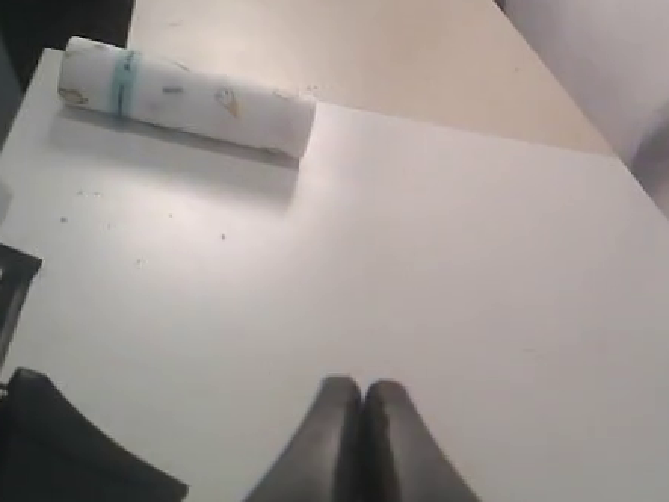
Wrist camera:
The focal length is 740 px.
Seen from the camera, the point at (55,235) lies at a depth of 700mm.
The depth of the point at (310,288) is 740mm.
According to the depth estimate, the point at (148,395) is 578mm from the camera.
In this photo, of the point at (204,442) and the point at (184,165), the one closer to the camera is the point at (204,442).
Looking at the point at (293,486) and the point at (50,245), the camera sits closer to the point at (293,486).
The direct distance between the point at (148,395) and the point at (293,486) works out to 520mm.
